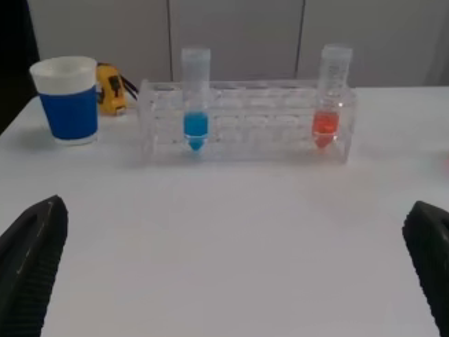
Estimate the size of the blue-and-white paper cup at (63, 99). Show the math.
Real span: about 10.6 cm
Opposite edges: (63, 57), (63, 142)
Span in pixels = 142 - 57 = 85 px
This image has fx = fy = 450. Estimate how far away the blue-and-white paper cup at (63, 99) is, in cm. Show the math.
Distance from the camera = focal length * real span / span in pixels = 450 * 10.6 / 85 = 56.1 cm
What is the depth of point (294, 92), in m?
0.502
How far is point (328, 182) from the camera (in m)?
0.474
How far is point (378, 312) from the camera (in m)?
0.325
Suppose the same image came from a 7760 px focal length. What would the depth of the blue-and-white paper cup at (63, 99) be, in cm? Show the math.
Distance from the camera = focal length * real span / span in pixels = 7760 * 10.6 / 85 = 967.7 cm
